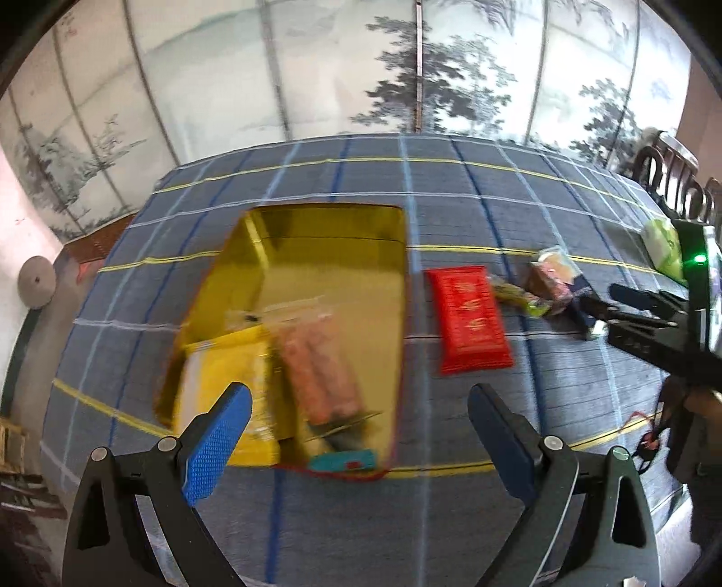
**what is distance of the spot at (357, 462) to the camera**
0.15 metres

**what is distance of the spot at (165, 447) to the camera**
0.06 metres

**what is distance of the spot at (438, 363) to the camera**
0.22 metres

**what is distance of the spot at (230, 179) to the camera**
0.43 metres

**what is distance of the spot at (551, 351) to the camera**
0.21 metres

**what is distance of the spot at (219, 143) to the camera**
0.86 metres

